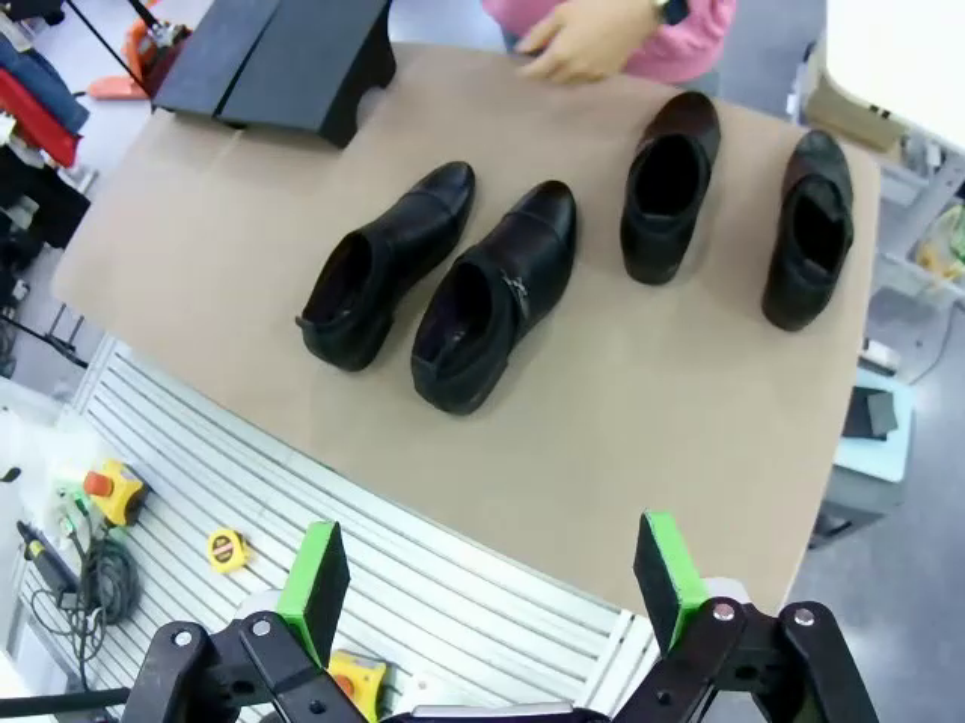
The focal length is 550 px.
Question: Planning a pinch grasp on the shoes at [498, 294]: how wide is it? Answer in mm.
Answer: about 95 mm

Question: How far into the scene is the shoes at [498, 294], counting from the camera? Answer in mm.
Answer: about 473 mm

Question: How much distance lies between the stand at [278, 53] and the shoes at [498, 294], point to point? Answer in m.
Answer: about 0.547 m

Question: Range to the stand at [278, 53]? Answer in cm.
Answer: about 67.3 cm

